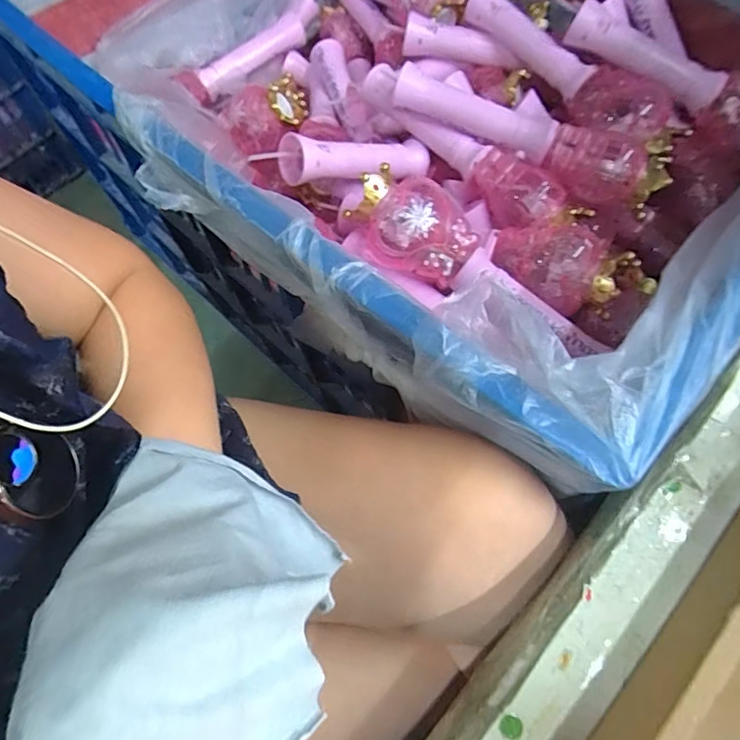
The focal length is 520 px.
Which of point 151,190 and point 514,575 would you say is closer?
point 514,575

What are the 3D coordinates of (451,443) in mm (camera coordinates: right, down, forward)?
(53, 47, 336)

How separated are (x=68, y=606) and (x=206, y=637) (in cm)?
5.4

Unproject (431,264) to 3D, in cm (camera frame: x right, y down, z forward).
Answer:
(6.1, -10.3, 51.1)

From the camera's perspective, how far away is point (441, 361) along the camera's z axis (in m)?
0.307

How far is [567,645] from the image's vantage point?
26.5 centimetres

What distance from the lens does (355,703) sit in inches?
14.28

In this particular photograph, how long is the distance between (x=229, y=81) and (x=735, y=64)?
2.095 ft

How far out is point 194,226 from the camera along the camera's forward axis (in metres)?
0.573

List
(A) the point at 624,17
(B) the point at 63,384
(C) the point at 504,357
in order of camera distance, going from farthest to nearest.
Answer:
(A) the point at 624,17 > (C) the point at 504,357 > (B) the point at 63,384

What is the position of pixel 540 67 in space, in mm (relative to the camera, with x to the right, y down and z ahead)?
(205, -363, 628)

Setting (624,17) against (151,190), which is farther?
(624,17)

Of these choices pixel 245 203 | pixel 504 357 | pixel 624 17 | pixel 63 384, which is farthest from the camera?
pixel 624 17

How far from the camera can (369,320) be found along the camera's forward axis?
0.346 m

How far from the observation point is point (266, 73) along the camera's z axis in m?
0.821

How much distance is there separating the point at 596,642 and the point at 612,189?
1.540 ft

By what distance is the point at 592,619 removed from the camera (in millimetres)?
270

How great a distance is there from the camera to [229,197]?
37.4cm

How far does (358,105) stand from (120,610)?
26.81 inches

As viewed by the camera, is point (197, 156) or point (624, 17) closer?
point (197, 156)

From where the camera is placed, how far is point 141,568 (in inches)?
7.16

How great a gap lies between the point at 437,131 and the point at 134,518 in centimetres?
53.8

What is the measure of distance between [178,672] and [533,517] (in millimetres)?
222
